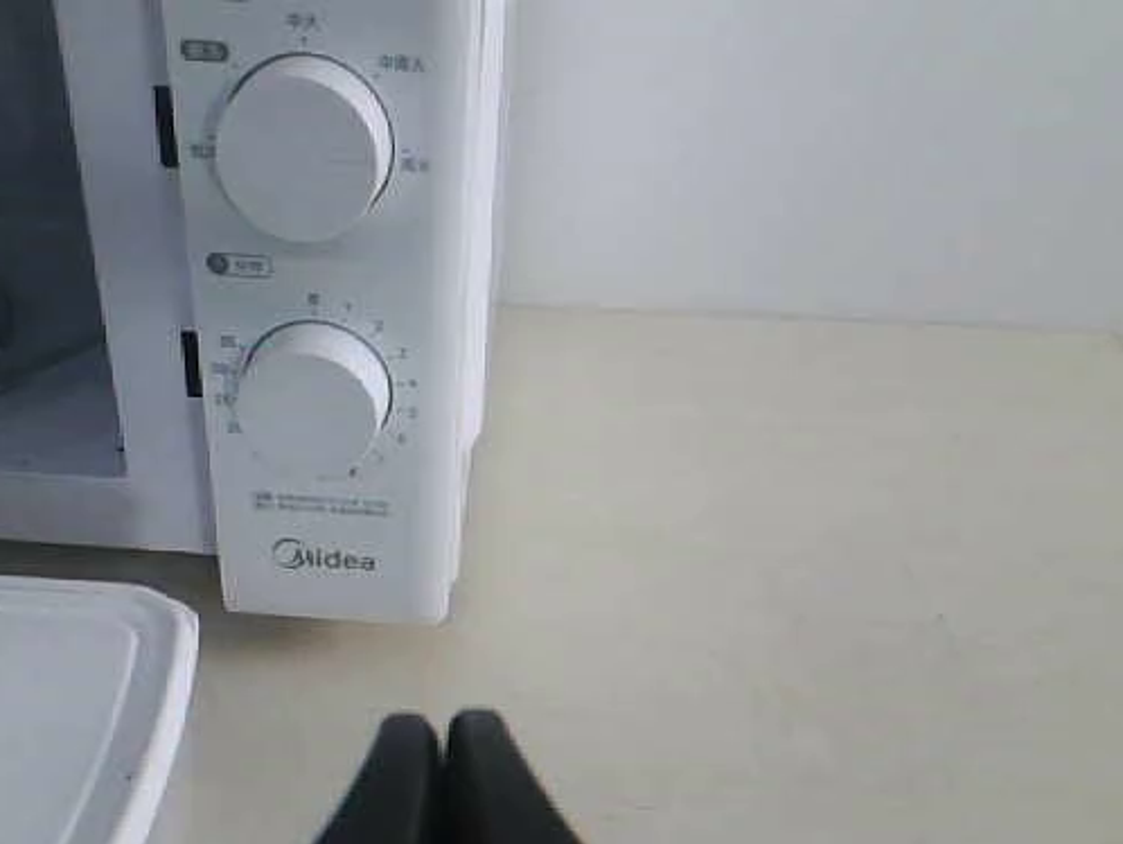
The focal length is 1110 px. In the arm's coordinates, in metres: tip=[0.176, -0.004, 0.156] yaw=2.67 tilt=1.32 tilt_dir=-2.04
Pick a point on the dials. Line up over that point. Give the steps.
Dials: at (310, 393)
Where the gripper would land: below the picture
Error right in the picture ≈ -0.039 m
Error up in the picture ≈ 0.202 m
Picture right, in the arm's axes = (cos(yaw), sin(yaw)) = (cos(2.67), sin(2.67)) = (-0.891, 0.454)
Picture up, in the arm's axes = (-sin(yaw), cos(yaw)) = (-0.454, -0.891)
Move = error right × picture right + error up × picture up = -0.039 × (-0.891, 0.454) + 0.202 × (-0.454, -0.891) = (-0.057, -0.198) m
New position = tip + move = (0.176, -0.004) + (-0.057, -0.198) = (0.119, -0.202) m
Distance to move = √((-0.057)² + (-0.198)²) = 0.206 m
Lined up before moving (within 0.02 m)? 0.206 ≥ 0.02, so no
